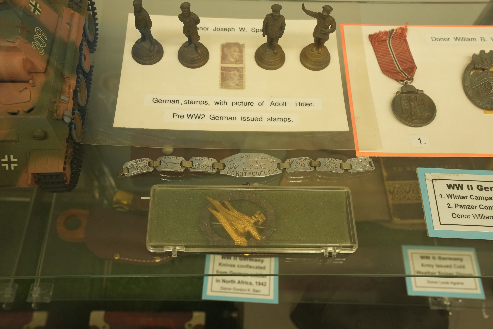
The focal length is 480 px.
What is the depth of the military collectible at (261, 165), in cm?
36.2
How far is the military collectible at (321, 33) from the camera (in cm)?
38.7
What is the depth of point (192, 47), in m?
0.37
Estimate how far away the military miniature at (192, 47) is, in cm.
38.2
